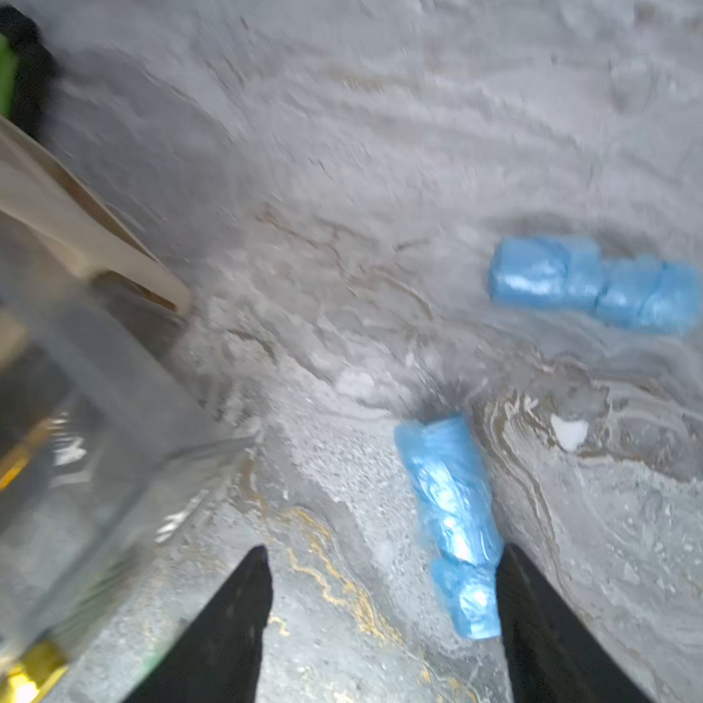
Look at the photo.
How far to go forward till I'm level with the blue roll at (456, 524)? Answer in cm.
Looks like 7.6 cm.
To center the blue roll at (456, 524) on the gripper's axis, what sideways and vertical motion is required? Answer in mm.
The alignment correction needed for the blue roll at (456, 524) in the gripper's frame is 33 mm right and 74 mm down.
